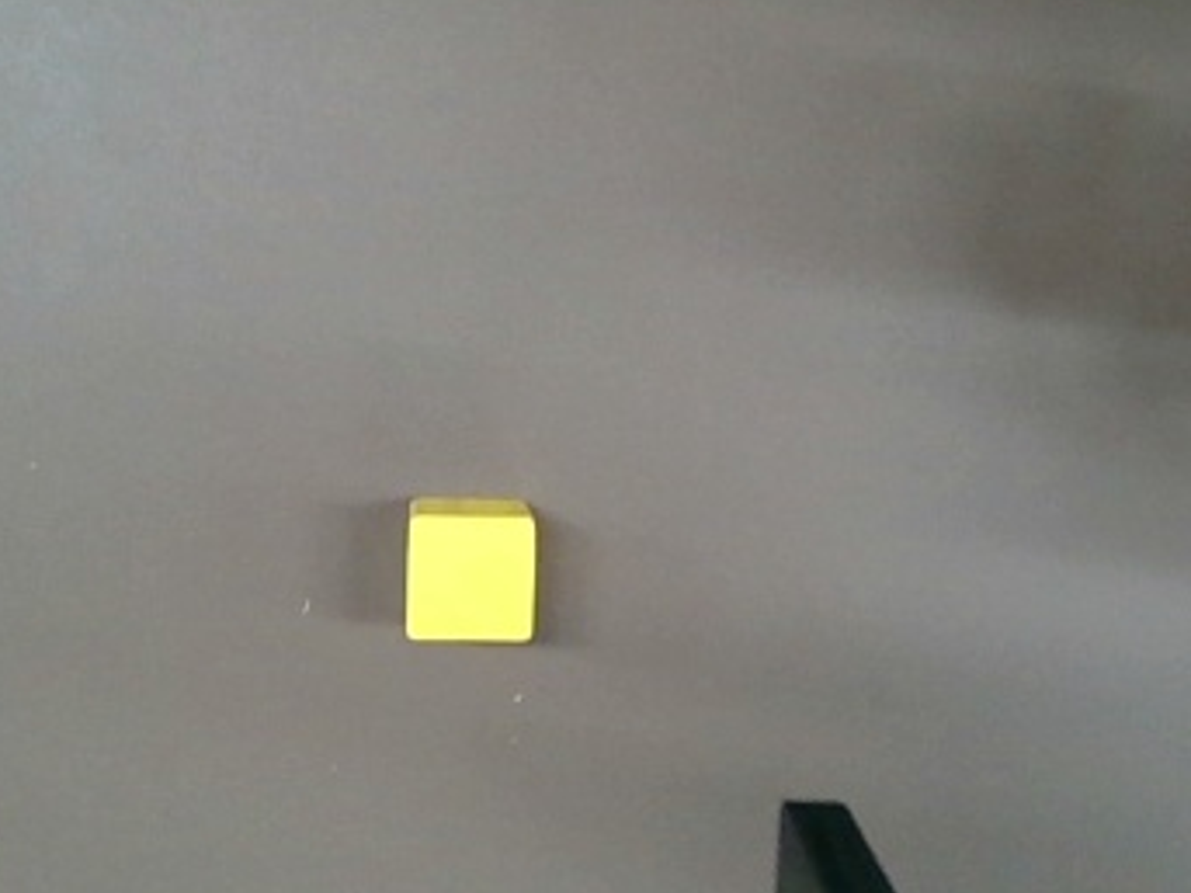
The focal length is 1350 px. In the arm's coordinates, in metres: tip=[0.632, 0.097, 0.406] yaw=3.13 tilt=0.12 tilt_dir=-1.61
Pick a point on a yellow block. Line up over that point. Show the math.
Yellow block: at (470, 547)
Spot straight below the gripper: (447, 489)
Gap right in the picture ≈ 0.009 m
Gap up in the picture ≈ -0.018 m
Picture right, in the arm's axes = (cos(yaw), sin(yaw)) = (cos(3.13), sin(3.13)) = (-1.000, 0.012)
Picture up, in the arm's axes = (-sin(yaw), cos(yaw)) = (-0.012, -1.000)
Move = gap right × picture right + gap up × picture up = 0.009 × (-1.000, 0.012) + (-0.018) × (-0.012, -1.000) = (-0.009, 0.018) m
New position = tip + move = (0.632, 0.097) + (-0.009, 0.018) = (0.623, 0.115) m
Distance to move = √((-0.009)² + 0.018²) = 0.02012 m
Already lined up (within 0.02 m)? 0.02012 ≥ 0.02, so no
